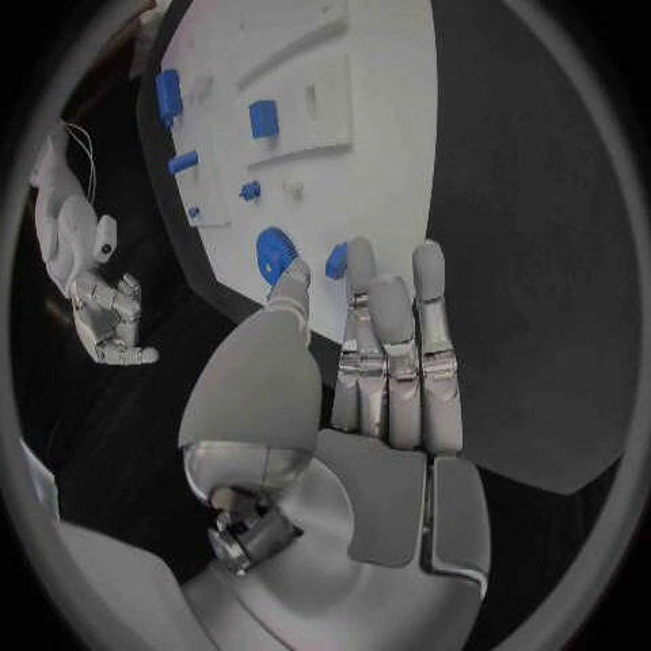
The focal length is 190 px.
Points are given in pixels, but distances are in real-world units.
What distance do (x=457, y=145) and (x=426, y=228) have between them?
0.047 meters

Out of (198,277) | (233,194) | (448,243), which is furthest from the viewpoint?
(198,277)

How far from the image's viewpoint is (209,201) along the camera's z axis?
7.75 inches

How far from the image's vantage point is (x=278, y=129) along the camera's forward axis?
10.7 centimetres

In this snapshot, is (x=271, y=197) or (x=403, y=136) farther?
(x=271, y=197)

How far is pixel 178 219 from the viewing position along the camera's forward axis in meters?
0.348

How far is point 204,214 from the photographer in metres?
0.221

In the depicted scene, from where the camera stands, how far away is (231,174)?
0.537 ft

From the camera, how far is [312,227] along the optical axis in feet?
0.494

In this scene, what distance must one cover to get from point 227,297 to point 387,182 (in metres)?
0.397

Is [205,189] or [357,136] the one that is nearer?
[357,136]

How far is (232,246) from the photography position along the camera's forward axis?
24.2 cm

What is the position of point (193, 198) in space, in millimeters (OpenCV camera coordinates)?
(-208, -157, 214)

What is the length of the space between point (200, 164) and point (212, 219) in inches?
2.57

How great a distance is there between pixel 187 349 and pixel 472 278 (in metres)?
1.041

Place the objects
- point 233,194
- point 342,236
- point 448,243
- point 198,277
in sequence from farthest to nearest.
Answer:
point 198,277, point 233,194, point 342,236, point 448,243

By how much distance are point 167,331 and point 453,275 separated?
1.294 metres

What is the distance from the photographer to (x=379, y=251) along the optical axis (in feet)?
0.428

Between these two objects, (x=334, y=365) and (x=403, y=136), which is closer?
(x=403, y=136)

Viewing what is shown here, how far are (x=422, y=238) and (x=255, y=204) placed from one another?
164 millimetres

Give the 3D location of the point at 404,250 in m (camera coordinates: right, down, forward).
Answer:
(0.054, -0.042, 0.118)

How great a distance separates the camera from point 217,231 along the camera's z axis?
0.245 m

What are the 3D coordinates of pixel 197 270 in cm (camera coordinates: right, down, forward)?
(-37.6, -12.7, 44.3)
